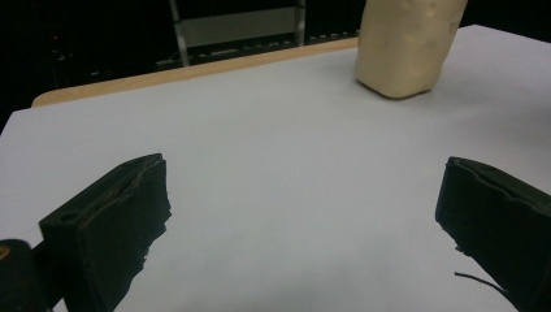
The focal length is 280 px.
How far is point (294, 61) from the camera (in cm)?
42.9
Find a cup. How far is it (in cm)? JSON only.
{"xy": [406, 44], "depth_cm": 28.8}
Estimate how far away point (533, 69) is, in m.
0.40
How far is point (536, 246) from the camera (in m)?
0.06
